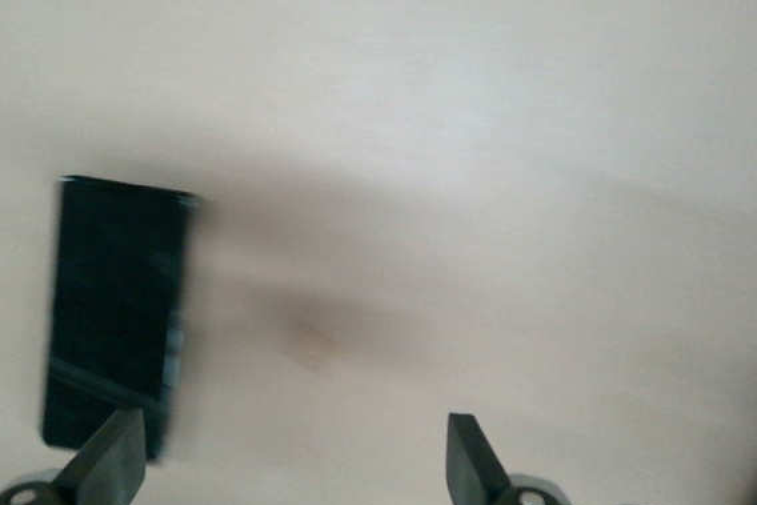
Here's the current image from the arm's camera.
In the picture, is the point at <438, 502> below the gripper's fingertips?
Yes.

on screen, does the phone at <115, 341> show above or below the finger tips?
Above.

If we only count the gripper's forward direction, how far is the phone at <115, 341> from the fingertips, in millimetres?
112 millimetres.

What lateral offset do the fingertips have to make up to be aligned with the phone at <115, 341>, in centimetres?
Left: 10.5 centimetres.

